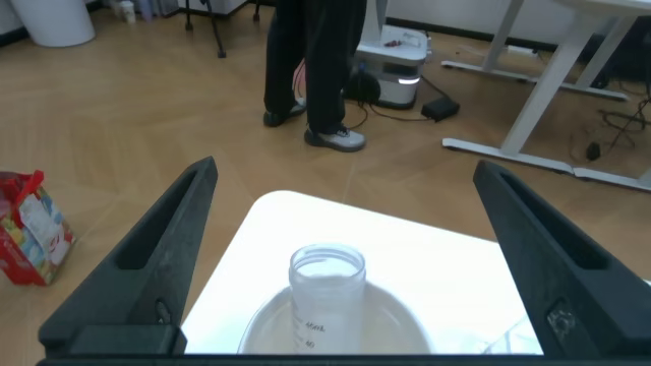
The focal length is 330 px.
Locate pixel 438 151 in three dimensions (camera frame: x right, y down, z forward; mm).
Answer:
(556, -141, 1537)

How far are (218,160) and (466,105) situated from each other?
1403 millimetres

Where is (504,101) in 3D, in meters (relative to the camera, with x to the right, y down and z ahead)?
(1.100, -0.484, 1.952)

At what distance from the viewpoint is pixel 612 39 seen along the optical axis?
1925 mm

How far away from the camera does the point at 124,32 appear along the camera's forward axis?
2.277 m

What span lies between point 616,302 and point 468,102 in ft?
6.755

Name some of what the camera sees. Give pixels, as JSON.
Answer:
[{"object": "clear tube", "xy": [326, 290]}]

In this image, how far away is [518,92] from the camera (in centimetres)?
205.4

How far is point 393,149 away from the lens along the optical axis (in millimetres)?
1518

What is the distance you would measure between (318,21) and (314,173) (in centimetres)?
57.3

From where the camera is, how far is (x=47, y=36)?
198.5 cm

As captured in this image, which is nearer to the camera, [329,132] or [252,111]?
[329,132]

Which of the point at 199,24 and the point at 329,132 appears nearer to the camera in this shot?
the point at 329,132

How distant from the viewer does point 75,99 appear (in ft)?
5.418

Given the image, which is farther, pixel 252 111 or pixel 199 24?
pixel 199 24

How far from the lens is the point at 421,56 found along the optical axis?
1.610 metres

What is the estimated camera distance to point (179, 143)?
1458mm

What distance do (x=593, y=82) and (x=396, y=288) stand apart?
2718 millimetres
